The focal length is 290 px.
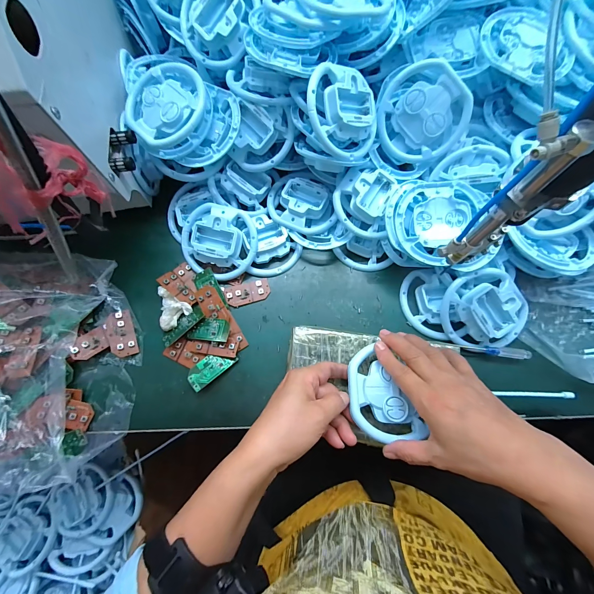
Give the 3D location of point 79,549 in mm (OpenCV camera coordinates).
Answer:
(-355, 411, 466)

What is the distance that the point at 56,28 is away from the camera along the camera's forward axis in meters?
0.267

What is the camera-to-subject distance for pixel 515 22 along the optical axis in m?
0.324

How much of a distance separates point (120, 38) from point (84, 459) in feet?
1.774

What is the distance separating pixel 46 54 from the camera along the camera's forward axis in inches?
9.74

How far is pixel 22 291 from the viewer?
34.3cm

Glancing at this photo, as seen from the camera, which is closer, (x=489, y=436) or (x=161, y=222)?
(x=489, y=436)

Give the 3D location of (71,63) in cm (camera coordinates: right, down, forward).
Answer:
(-22.2, -22.9, 28.1)

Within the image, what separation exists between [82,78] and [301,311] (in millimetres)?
348

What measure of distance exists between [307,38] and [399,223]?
227mm

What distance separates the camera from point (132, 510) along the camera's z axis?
1.561ft

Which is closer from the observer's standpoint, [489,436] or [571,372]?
[489,436]

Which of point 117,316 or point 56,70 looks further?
point 117,316

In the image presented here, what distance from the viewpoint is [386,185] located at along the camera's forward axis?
0.373 meters

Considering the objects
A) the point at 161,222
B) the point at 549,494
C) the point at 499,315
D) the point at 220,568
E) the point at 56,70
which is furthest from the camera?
the point at 161,222

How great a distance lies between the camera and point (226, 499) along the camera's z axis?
0.228 m

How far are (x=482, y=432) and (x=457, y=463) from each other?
0.117 ft

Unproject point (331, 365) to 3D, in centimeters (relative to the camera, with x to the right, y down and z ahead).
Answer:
(3.7, 7.4, 30.8)

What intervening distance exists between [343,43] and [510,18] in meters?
0.188

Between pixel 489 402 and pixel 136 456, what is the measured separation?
1.720ft

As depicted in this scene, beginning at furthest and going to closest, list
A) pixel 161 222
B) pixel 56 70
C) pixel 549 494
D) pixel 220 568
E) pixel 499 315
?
pixel 161 222 → pixel 499 315 → pixel 56 70 → pixel 220 568 → pixel 549 494

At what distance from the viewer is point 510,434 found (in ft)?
0.730

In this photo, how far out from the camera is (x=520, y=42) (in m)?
0.326
